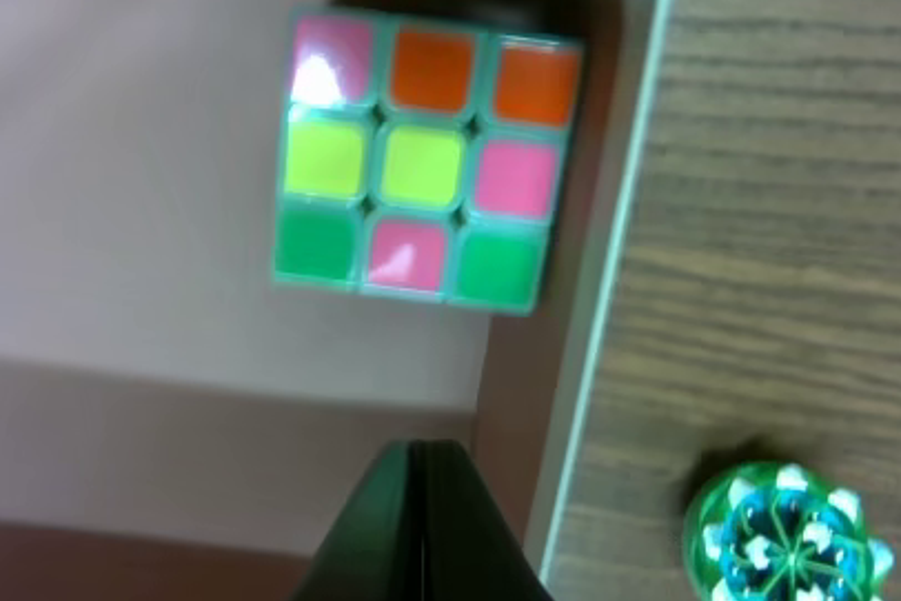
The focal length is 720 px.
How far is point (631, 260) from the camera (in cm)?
20.9
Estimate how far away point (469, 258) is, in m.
0.15
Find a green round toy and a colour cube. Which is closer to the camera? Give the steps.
Green round toy: at (784, 555), depth ≈ 20.2 cm
Colour cube: at (429, 118), depth ≈ 13.8 cm
Comparison: 13.8 < 20.2
Answer: colour cube
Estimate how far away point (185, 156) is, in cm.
20.0
